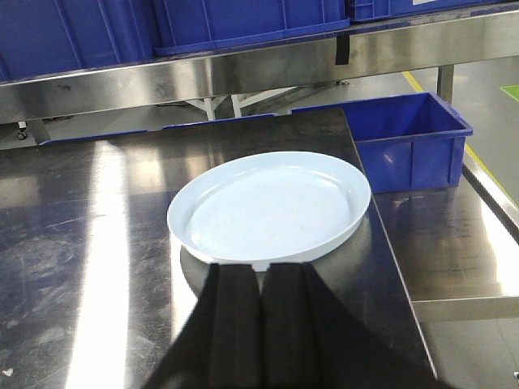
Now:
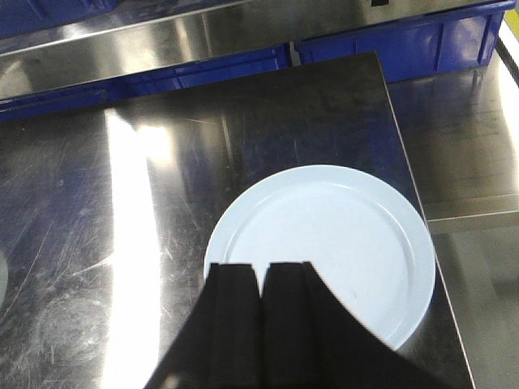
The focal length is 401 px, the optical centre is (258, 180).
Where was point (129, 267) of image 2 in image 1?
[101, 220]
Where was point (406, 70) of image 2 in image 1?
[385, 182]
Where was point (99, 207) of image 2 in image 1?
[85, 189]
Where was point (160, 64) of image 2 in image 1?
[167, 99]
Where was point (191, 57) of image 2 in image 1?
[194, 95]
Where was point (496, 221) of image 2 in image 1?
[473, 309]
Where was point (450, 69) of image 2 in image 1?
[423, 186]
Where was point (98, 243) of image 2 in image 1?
[78, 208]
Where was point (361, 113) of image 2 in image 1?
[325, 136]
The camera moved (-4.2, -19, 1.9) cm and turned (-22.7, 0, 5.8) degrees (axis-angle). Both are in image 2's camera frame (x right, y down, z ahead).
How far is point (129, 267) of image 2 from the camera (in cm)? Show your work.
In image 1: (101, 220)
Lens distortion: small
Without the rotation = (101, 220) rotated by (22.7, 0, -5.8) degrees = (93, 74)
Parallax in y = 74 - 267 = -193 px
Pixels from centre = 74 - 180 = -106 px
Depth = (focal length * move down - pixels from centre * move ahead) / parallax = (401 * (-19) - (-106) * 1.9) / (-193) = (-7619 - (-201.4)) / (-193) = -7417.6 / (-193) = 38.4 cm
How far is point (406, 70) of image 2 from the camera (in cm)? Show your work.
In image 1: (385, 182)
Lens distortion: small
Without the rotation = (385, 182) rotated by (22.7, 0, -5.8) degrees = (387, 0)
Parallax in y = 0 - 70 = -70 px
Pixels from centre = 0 - 180 = -180 px
Depth = (focal length * move down - pixels from centre * move ahead) / parallax = (401 * (-19) - (-180) * 1.9) / (-70) = (-7619 - (-342)) / (-70) = -7277 / (-70) = 104.0 cm
